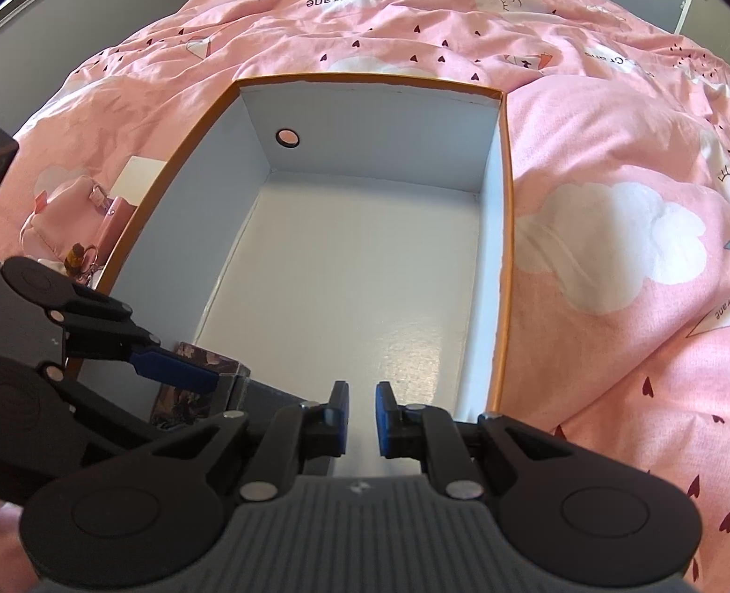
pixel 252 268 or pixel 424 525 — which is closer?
pixel 424 525

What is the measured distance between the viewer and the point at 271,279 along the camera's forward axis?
0.270m

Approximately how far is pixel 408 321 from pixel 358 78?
0.178m

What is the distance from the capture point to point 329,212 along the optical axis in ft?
0.946

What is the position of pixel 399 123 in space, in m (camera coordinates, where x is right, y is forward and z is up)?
(0.026, 0.237, 0.130)

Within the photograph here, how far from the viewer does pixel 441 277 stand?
260 millimetres

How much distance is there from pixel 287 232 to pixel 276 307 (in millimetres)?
67

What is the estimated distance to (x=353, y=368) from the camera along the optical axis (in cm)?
23.7

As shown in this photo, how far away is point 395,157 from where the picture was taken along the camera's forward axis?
270mm

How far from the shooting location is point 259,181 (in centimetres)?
29.8

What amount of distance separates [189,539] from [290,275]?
23.9 cm

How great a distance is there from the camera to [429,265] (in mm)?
263

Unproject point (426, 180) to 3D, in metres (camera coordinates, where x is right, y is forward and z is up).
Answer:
(0.053, 0.286, 0.100)

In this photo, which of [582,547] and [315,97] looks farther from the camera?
[315,97]

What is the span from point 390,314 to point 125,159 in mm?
307

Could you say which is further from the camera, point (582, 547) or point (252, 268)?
point (252, 268)

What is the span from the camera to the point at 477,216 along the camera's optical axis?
27.5 centimetres

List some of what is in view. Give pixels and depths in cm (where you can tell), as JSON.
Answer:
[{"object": "pink pouch", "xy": [45, 220]}, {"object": "pink printed bedspread", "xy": [602, 155]}, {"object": "white card", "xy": [136, 178], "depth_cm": 25.8}, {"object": "plush keyring", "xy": [76, 258]}, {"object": "patterned box", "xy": [211, 360]}, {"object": "case", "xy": [256, 394]}]
